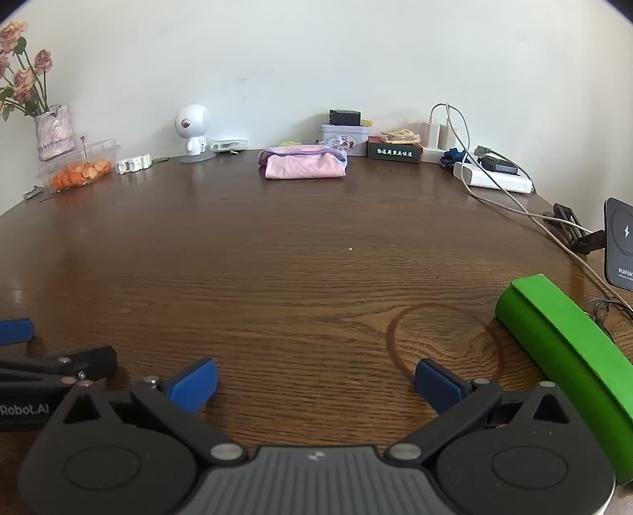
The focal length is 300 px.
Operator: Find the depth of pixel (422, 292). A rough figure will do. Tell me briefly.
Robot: About 214 millimeters.
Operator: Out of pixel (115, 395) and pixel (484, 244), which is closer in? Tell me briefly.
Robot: The nearer one is pixel (115, 395).
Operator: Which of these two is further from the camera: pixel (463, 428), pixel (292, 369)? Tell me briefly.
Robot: Pixel (292, 369), it's more distant.
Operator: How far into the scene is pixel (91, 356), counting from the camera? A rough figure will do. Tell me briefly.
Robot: 126 millimeters from the camera.
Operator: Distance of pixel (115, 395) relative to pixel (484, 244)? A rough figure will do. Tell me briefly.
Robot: roughly 326 millimeters
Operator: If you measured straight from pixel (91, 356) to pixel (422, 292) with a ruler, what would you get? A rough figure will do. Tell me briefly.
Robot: That's roughly 221 millimeters.
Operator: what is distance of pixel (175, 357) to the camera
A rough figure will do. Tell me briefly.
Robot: That's 160 millimeters.
